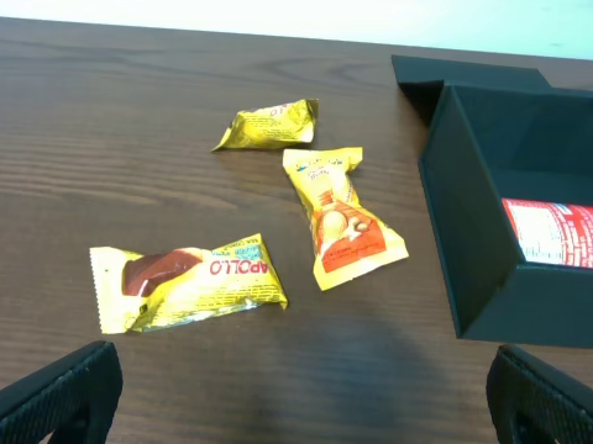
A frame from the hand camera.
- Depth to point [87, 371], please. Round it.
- ~8 cm
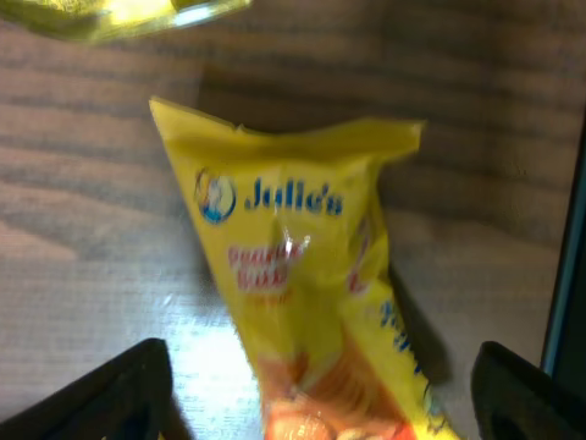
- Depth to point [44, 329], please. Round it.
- ~13 cm
